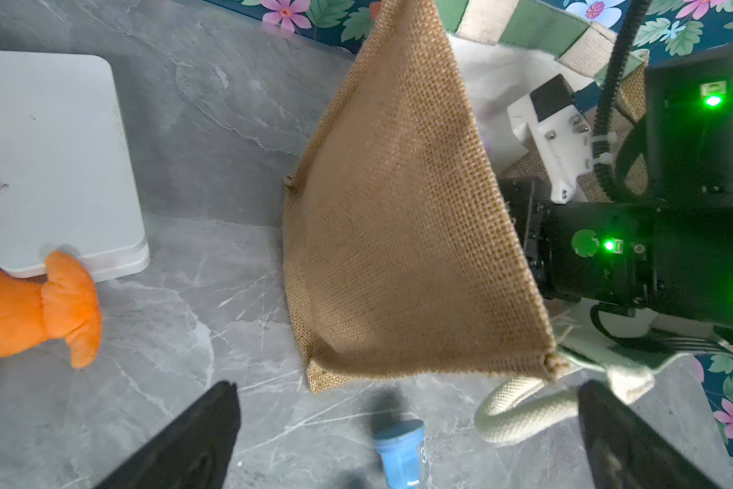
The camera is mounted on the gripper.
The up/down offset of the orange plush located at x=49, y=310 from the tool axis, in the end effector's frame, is 50 mm down.
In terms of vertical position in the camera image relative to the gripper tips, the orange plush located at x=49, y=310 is further up.
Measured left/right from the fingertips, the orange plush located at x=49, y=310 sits 205 mm left.
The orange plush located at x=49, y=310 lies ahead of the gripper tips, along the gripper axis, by 85 mm.
